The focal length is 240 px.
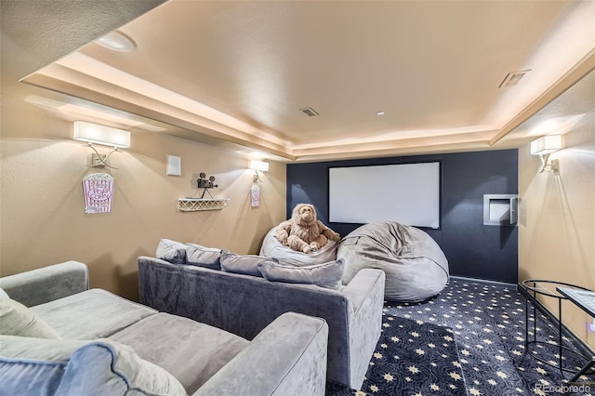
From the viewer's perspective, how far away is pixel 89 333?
1512 millimetres

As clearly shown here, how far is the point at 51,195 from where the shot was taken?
209 centimetres

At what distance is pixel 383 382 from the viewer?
1802 millimetres

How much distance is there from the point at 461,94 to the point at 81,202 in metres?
3.88

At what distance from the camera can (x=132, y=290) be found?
2689 millimetres

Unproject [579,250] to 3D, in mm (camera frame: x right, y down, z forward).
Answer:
(2594, 483, 2244)

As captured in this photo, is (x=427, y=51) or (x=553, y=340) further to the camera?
(x=553, y=340)

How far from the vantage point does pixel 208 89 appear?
248 centimetres

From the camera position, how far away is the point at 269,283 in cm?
183

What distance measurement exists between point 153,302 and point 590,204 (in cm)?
405

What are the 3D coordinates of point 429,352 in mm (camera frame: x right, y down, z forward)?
(1151, 1345, 2121)

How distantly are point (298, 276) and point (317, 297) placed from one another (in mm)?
208

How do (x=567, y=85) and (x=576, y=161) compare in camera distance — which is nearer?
(x=567, y=85)

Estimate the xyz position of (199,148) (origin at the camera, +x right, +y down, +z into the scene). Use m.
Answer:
(-1.40, -0.71, 3.49)

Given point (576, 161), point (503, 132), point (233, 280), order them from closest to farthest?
point (233, 280) → point (576, 161) → point (503, 132)

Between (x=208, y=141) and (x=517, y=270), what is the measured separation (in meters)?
4.98

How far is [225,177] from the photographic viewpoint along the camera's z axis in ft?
13.0

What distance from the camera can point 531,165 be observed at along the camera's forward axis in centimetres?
332

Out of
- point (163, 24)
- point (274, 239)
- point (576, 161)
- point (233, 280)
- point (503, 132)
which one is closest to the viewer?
point (163, 24)

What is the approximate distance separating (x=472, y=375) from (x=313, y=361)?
1508 millimetres

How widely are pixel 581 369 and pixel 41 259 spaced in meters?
4.28

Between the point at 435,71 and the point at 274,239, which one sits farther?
the point at 274,239

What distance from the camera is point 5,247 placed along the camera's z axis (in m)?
1.86
